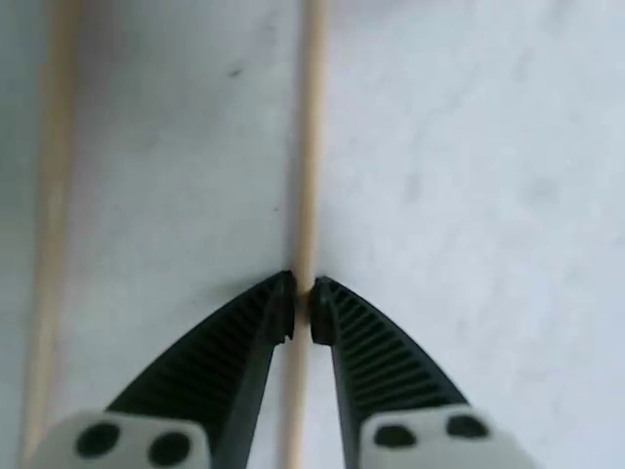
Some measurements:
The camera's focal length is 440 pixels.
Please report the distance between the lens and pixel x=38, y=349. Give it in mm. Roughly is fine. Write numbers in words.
one hundred forty-one millimetres
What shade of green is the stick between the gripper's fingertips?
It's not green; it's pale tan
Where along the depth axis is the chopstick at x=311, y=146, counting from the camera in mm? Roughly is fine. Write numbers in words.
one hundred thirty millimetres
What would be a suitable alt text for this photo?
A gripper with two black fingers pinches a thin tan stick above a pale surface, with another stick to the left.
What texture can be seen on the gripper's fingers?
Ridges, like parallel ribs
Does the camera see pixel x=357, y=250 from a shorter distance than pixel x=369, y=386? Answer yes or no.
no
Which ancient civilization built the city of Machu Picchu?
The Inca
